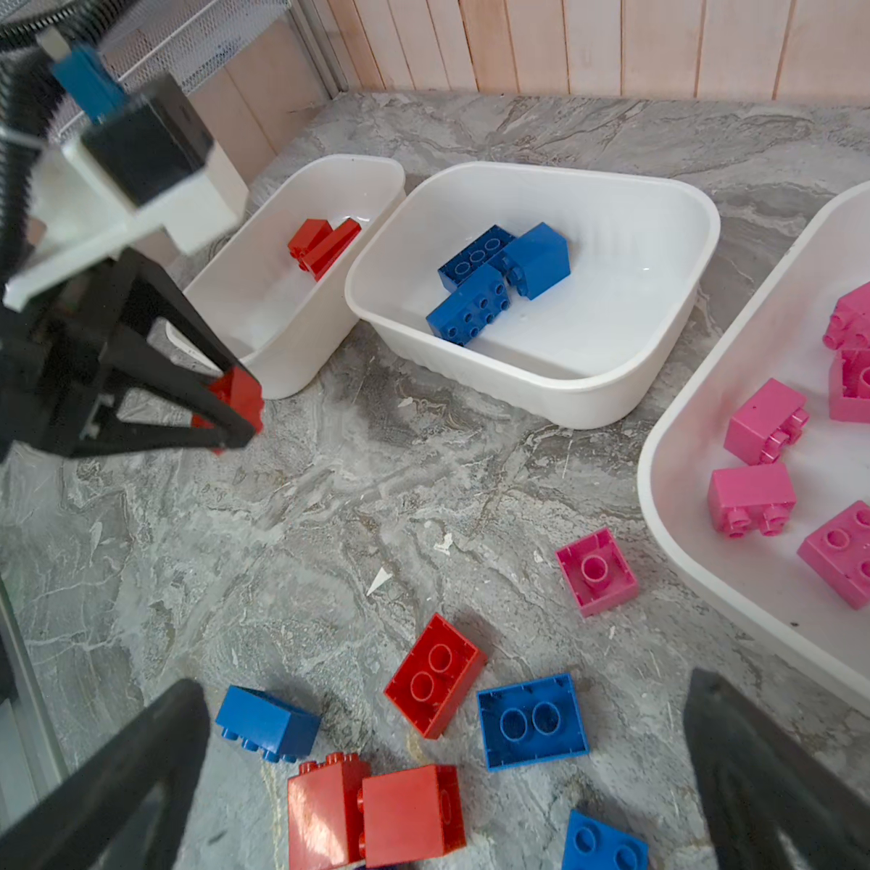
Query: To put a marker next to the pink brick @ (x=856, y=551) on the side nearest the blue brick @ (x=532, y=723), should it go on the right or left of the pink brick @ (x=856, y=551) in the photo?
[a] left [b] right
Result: [a]
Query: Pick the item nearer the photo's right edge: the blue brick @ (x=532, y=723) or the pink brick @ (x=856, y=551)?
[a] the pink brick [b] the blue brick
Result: [a]
